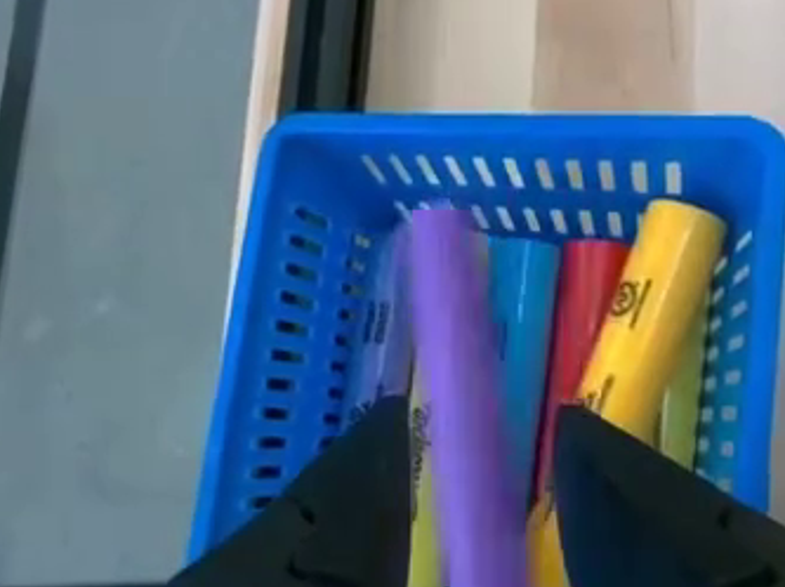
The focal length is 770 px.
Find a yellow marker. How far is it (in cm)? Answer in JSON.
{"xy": [665, 272], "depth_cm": 15.9}
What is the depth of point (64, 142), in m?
1.196
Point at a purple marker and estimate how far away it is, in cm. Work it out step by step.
Pixel: (477, 503)
Edge pixels: (431, 469), (506, 460)
Apparent size = sqrt((506 - 431)^2 + (469 - 460)^2) = 76 px
True size: about 1.5 cm
Depth = focal length * true size / apparent size = 770 * 1.5 / 76 = 15.2 cm
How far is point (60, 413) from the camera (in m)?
1.116
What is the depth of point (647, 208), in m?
0.166
